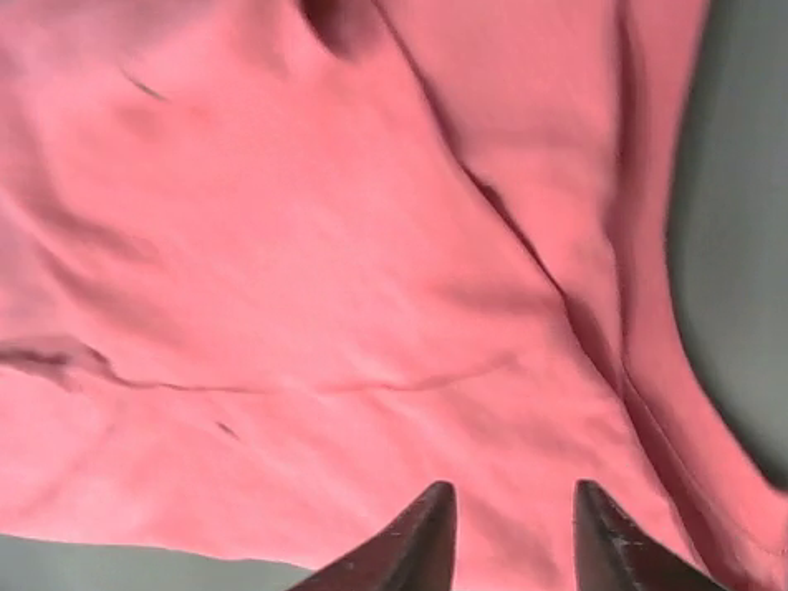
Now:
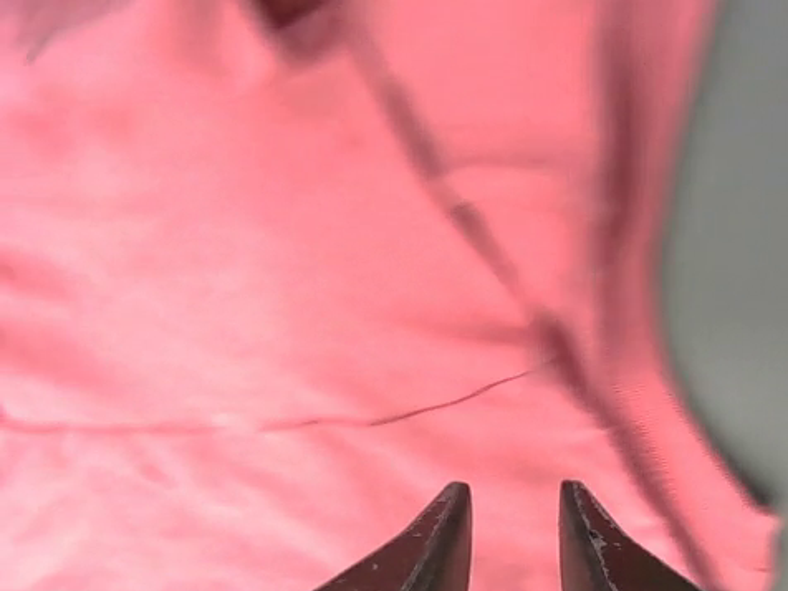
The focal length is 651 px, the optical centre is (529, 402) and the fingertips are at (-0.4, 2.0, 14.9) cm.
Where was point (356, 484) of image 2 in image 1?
[395, 447]
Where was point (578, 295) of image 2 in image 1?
[591, 271]
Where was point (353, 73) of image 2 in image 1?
[389, 64]
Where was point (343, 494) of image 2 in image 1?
[384, 456]
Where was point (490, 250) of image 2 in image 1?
[512, 227]
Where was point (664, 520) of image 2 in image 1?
[675, 496]
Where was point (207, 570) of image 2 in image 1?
[274, 523]
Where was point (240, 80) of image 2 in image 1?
[296, 71]
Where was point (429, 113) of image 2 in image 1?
[455, 100]
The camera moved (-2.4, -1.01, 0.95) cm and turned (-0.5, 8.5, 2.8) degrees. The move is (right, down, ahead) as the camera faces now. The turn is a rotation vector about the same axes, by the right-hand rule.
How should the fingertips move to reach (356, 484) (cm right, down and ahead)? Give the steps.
In image 1: (395, 447)
Lens distortion: small
Corrected for the turn = (395, 447) rotated by (0.5, -8.5, -2.8) degrees = (293, 452)
Disparity in x = 293 - 356 = -63 px
Pixels from centre = 293 - 529 = -236 px
Depth = (focal length * move right - pixels from centre * move ahead) / disparity = (651 * (-2.4) - (-236) * 0.95) / (-63) = (-1562.4 - (-224.2)) / (-63) = -1338.2 / (-63) = 21.2 cm
Right of the camera = (x - centre x) * depth / focal length = (356 - 529) * 21.2 / 651 = -5.6 cm
Down from the camera = (y - centre y) * depth / focal length = (484 - 402) * 21.2 / 651 = 2.7 cm
Offset = (right, down, depth) - fingertips = (-5.6, 2.7, 21.2) - (-0.4, 2.0, 14.9) = (-5.2, 0.7, 6.3) cm
Would closing now pinch that exact spot? no
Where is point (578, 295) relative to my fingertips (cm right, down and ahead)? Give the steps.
In image 1: (591, 271)
Lens distortion: small
Corrected for the turn = (591, 271) rotated by (0.5, -8.5, -2.8) degrees = (488, 265)
Disparity in x = 488 - 578 = -90 px
Pixels from centre = 488 - 529 = -41 px
Depth = (focal length * move right - pixels from centre * move ahead) / disparity = (651 * (-2.4) - (-41) * 0.95) / (-90) = (-1562.4 - (-38.95)) / (-90) = -1523.45 / (-90) = 16.9 cm
Right of the camera = (x - centre x) * depth / focal length = (578 - 529) * 16.9 / 651 = 1.3 cm
Down from the camera = (y - centre y) * depth / focal length = (295 - 402) * 16.9 / 651 = -2.8 cm
Offset = (right, down, depth) - fingertips = (1.3, -2.8, 16.9) - (-0.4, 2.0, 14.9) = (1.7, -4.8, 2.0) cm
Would closing now pinch that exact spot? no
